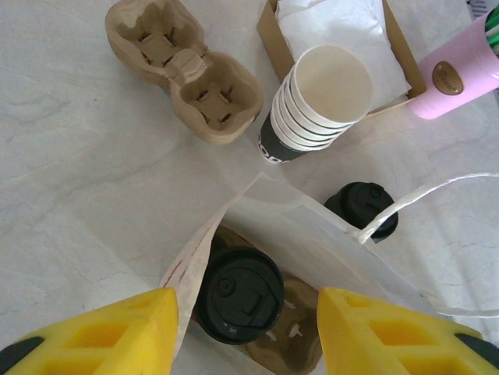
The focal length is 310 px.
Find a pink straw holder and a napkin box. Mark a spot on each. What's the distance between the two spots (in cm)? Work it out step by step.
Pink straw holder: pixel (460, 74), depth ≈ 45.2 cm
Napkin box: pixel (343, 32), depth ≈ 50.8 cm
Gap in the image plane ≈ 18.1 cm
Depth gap = 50.8 − 45.2 = 5.6 cm
Total distance = √(gap in the image plane² + depth gap²) = √(18.1² + 5.6²) = 18.9 cm
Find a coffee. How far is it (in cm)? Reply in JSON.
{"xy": [238, 295], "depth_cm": 27.2}
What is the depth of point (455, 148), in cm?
56.5
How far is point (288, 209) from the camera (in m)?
0.208
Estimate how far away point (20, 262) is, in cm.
35.6
